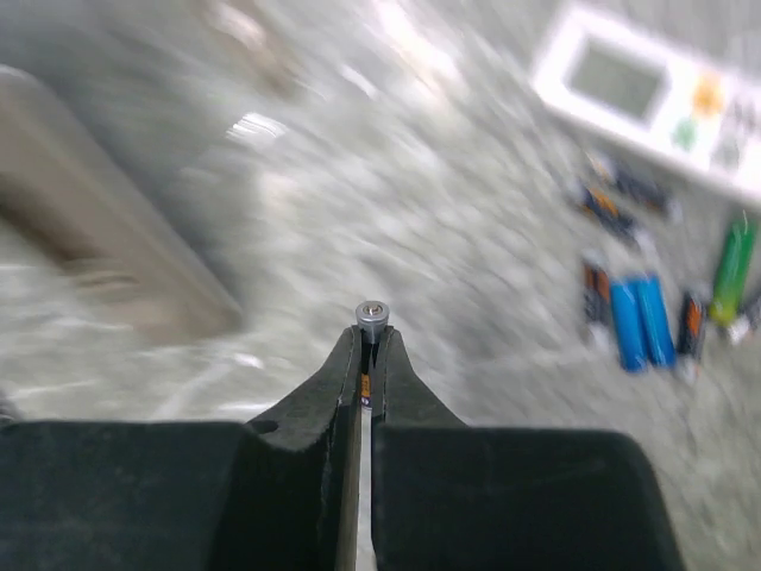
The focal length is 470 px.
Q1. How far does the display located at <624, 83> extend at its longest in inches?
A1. ~1.2in

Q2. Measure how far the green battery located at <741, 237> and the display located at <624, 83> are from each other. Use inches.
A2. ~3.3in

